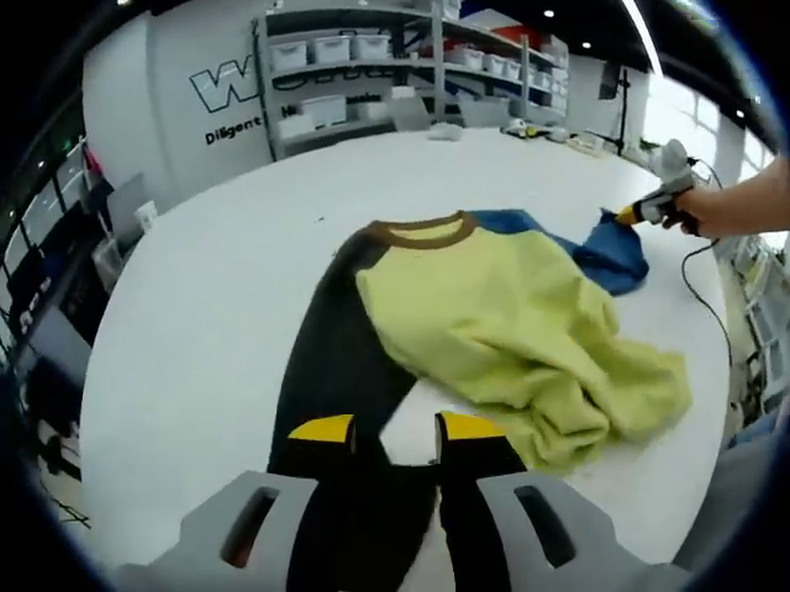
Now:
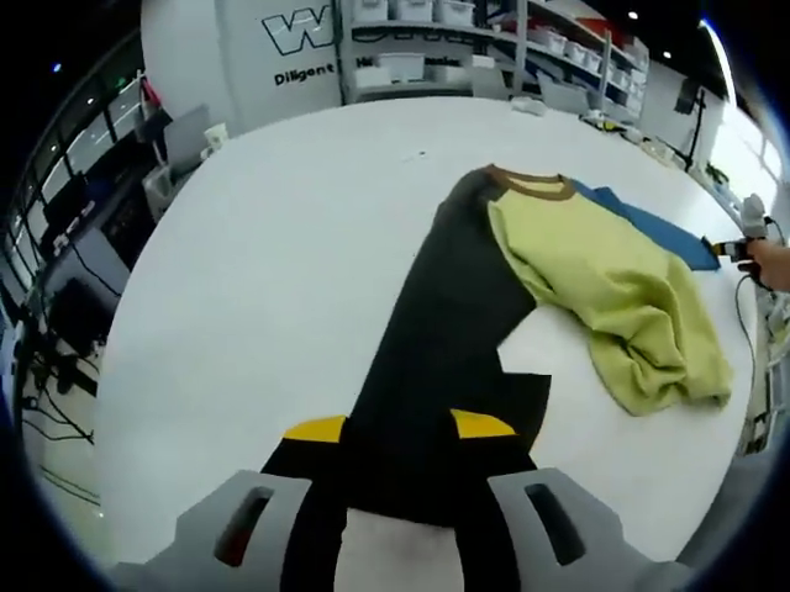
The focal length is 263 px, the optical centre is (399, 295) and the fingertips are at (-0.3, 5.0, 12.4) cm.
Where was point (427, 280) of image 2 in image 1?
[303, 369]
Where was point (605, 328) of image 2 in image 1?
[491, 399]
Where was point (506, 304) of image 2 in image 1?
[384, 384]
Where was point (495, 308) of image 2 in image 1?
[374, 391]
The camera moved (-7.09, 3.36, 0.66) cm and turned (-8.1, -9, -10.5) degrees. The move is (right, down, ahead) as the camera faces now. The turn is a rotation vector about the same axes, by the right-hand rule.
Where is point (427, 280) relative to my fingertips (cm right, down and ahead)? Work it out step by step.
Match in image 1: (303, 369)
Lens distortion: too large to triangulate
Depth ≈ 18.8 cm
Right of the camera = (x - centre x) * depth / focal length = (427 - 399) * 18.8 / 263 = 2.0 cm
Down from the camera = (y - centre y) * depth / focal length = (280 - 295) * 18.8 / 263 = -1.1 cm
Offset = (right, down, depth) - fingertips = (2.0, -1.1, 18.8) - (-0.3, 5.0, 12.4) = (2.3, -6.1, 6.4) cm
Is that point where the fingertips would close? no
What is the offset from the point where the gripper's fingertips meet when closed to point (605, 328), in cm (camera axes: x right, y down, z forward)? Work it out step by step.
Match in image 1: (491, 399)
Lens distortion: too large to triangulate
Depth ≈ 14.2 cm
Right of the camera ≈ 14.5 cm
Down from the camera ≈ 2.4 cm
Offset = (right, down, depth) - fingertips = (14.5, 2.4, 14.2) - (-0.3, 5.0, 12.4) = (14.8, -2.6, 1.8) cm
Is that point where the fingertips would close? no
